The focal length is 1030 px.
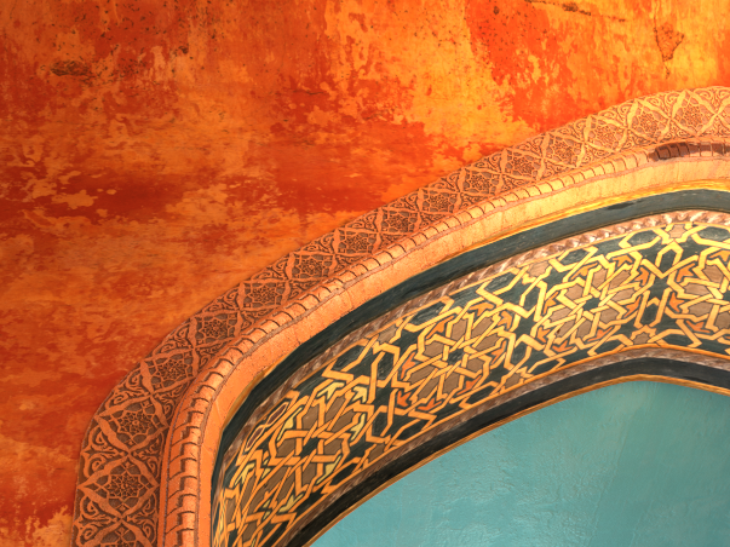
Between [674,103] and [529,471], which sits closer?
[674,103]

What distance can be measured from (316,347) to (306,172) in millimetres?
747

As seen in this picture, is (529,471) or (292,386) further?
(529,471)

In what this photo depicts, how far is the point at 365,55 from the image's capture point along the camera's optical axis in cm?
399

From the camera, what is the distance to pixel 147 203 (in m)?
3.55

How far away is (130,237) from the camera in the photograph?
342cm

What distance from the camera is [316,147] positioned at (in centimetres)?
383

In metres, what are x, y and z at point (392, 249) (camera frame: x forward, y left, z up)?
(3.32, -0.09, 0.07)

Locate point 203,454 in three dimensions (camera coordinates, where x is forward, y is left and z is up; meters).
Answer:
(2.69, 0.39, -0.46)

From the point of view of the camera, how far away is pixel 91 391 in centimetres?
291

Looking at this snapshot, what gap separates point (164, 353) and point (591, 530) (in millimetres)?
3328

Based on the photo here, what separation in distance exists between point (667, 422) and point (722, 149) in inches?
65.1

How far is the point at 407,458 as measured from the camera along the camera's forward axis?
4120 millimetres

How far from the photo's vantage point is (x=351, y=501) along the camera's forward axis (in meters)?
4.00

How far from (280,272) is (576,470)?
8.22ft

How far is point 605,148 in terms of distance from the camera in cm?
386

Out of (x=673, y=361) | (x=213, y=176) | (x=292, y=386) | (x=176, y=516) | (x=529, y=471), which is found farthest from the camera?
(x=529, y=471)

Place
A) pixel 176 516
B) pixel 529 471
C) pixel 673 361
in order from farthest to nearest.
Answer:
pixel 529 471 → pixel 673 361 → pixel 176 516

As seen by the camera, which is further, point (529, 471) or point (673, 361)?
point (529, 471)

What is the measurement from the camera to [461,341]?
3.89 metres

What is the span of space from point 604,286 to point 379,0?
139 centimetres

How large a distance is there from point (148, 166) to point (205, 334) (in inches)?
33.3

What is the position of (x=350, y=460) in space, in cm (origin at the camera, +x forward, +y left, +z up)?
(382, 5, -68)
